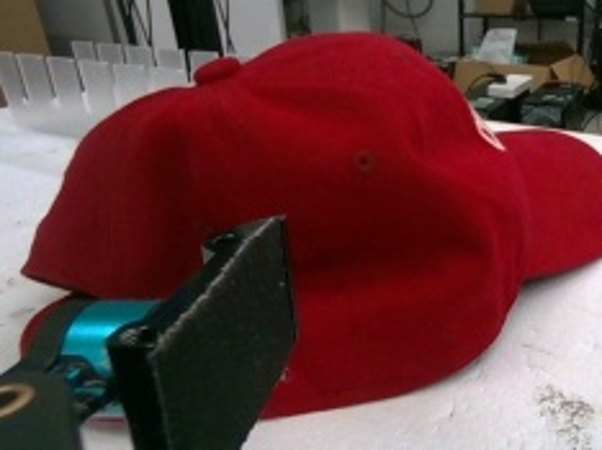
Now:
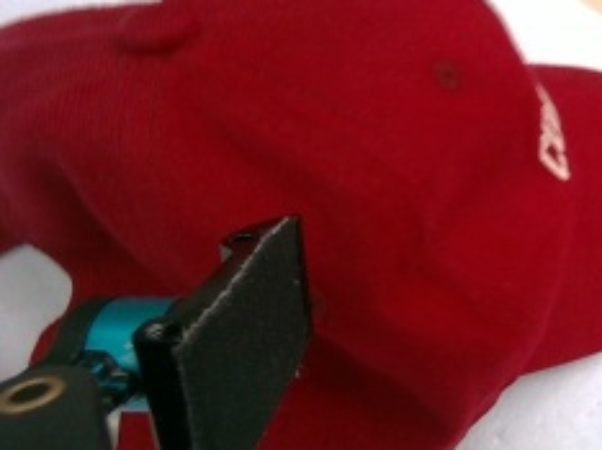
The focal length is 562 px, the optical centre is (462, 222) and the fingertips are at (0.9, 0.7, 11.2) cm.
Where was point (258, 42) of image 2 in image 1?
[283, 58]
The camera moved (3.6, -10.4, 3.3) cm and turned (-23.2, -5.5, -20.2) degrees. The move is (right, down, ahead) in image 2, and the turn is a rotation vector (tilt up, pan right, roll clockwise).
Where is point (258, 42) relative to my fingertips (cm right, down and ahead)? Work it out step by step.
Match in image 1: (283, 58)
Lens distortion: small
With the camera's turn undone = (283, 58) rotated by (23.2, 5.5, 20.2) degrees = (431, -289)
Shift in y = -289 - 42 = -331 px
Pixels from centre = -289 - 222 = -511 px
Depth = (focal length * move down - pixels from centre * move ahead) / shift = (562 * (-10.4) - (-511) * 3.3) / (-331) = (-5844.8 - (-1686.3)) / (-331) = -4158.5 / (-331) = 12.6 cm
Right of the camera = (x - centre x) * depth / focal length = (258 - 462) * 12.6 / 562 = -4.6 cm
Down from the camera = (y - centre y) * depth / focal length = (42 - 222) * 12.6 / 562 = -4.0 cm
Offset = (right, down, depth) - fingertips = (-4.6, -4.0, 12.6) - (0.9, 0.7, 11.2) = (-5.5, -4.7, 1.4) cm
Is that point where the fingertips would close? no
